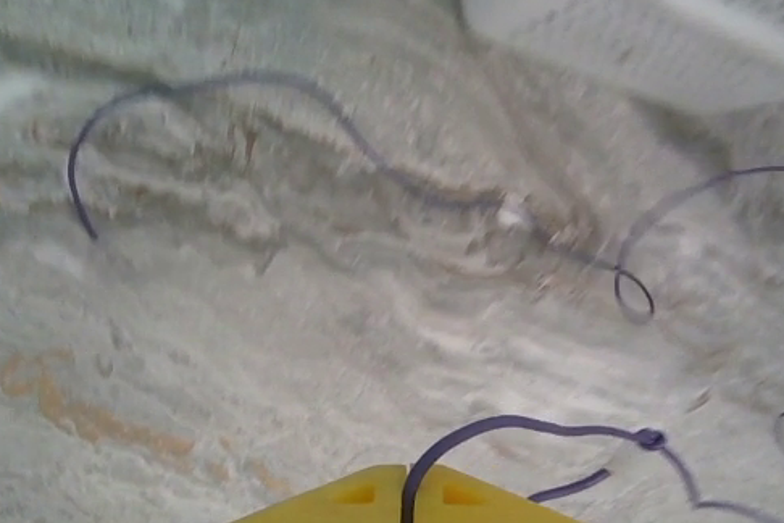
Suppose I mirror this picture across its vertical axis. Would the white basket at (717, 4) then appear on the left or right? Left.
Would the white basket at (717, 4) be on the left or right hand side of a person facing the camera head-on? Left.
